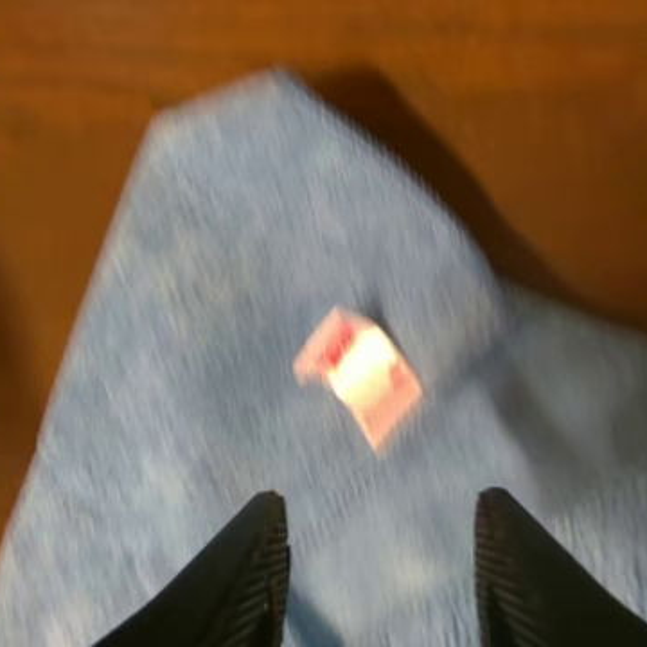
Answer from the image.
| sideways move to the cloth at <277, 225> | left 0.03 meters |
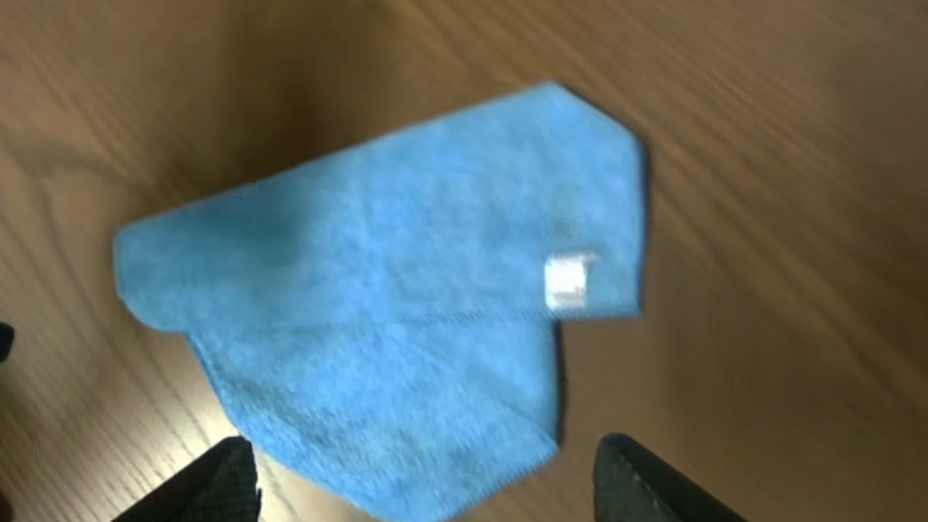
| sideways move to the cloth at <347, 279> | left 0.04 meters |
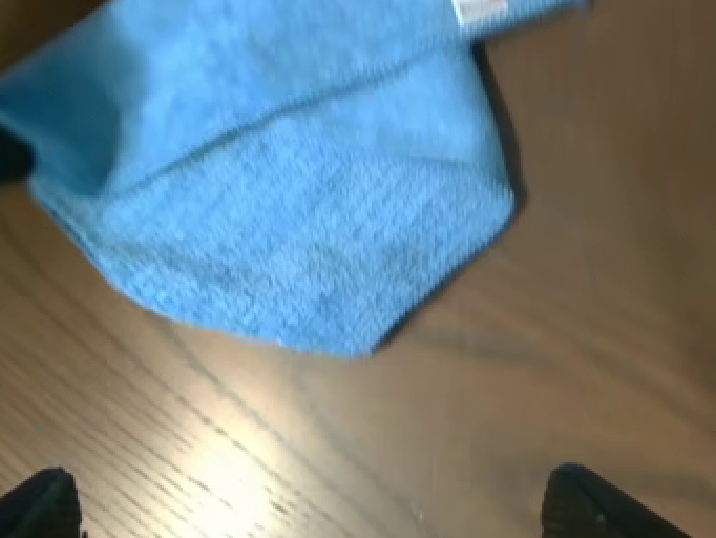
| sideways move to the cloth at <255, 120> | left 0.02 meters |
